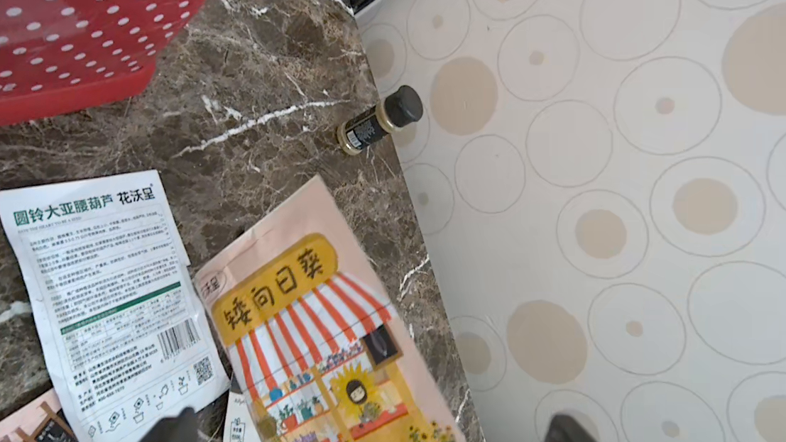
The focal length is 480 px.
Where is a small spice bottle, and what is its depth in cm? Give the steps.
Position in the image: (395, 112)
Opposite edges: (340, 146), (419, 97)
Size in the image = √((419 - 340)² + (146 - 97)²) = 93 px
Actual size ≈ 11.0 cm
Depth = focal length × actual size / size in the image = 480 × 11.0 / 93 = 56.8 cm
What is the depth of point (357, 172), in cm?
58.9
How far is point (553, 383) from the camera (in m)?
0.635
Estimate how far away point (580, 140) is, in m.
0.599
